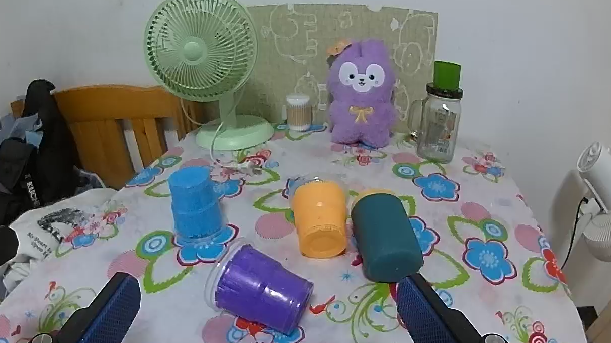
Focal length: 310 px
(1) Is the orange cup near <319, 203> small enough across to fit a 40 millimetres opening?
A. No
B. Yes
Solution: A. No
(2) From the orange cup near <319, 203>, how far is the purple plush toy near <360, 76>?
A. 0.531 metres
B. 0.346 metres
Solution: B. 0.346 metres
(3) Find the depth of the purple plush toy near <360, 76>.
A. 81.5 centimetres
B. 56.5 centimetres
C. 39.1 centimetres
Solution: B. 56.5 centimetres
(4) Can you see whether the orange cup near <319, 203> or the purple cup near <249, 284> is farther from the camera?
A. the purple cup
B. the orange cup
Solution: B. the orange cup
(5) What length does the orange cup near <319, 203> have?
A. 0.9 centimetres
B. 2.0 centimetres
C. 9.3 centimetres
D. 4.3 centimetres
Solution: C. 9.3 centimetres
